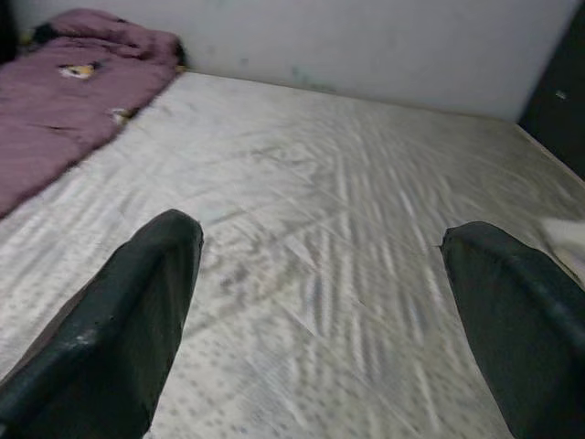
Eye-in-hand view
Operator: At what distance from the camera does the spot at (x=520, y=181) appear?
Robot: 1.018 meters
Operator: I'd like the distance from the camera to the spot at (x=244, y=247).
Robot: 0.649 meters
Operator: What's farther from the viewpoint: the spot at (x=323, y=298) or the spot at (x=301, y=168)?
Robot: The spot at (x=301, y=168)
